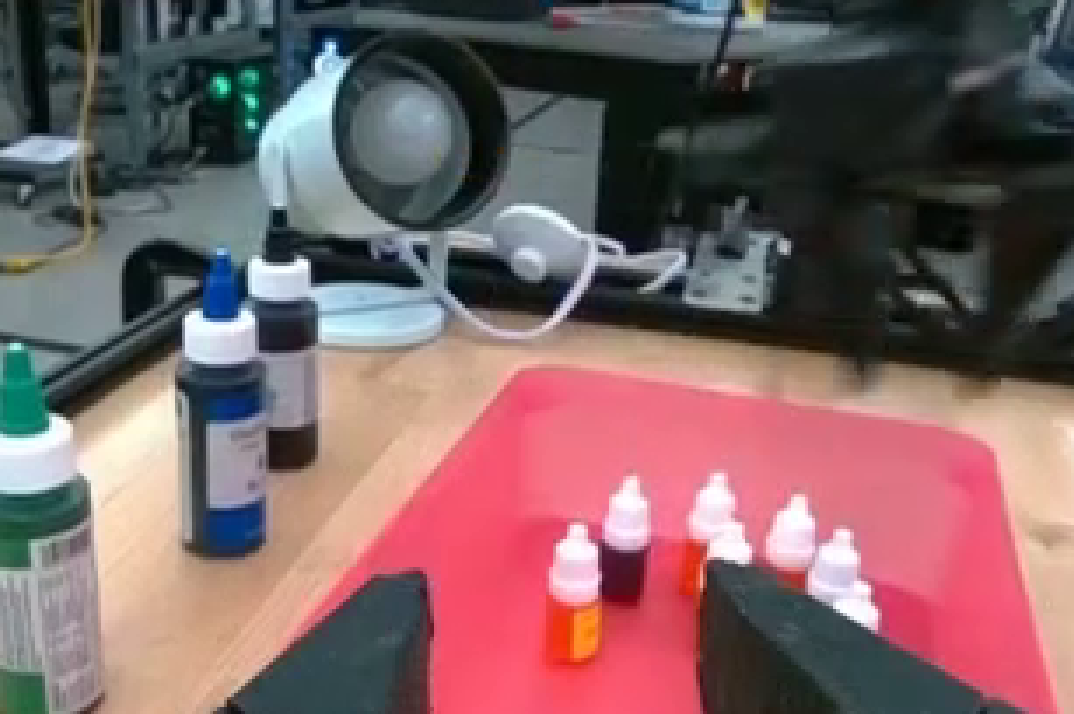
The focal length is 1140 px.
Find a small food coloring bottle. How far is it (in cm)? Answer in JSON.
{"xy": [575, 610], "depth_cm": 37.9}
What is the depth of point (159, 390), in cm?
60.2
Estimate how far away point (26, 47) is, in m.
3.638
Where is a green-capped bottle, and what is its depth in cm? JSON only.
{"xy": [33, 491], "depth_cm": 31.9}
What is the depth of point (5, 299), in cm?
299.7
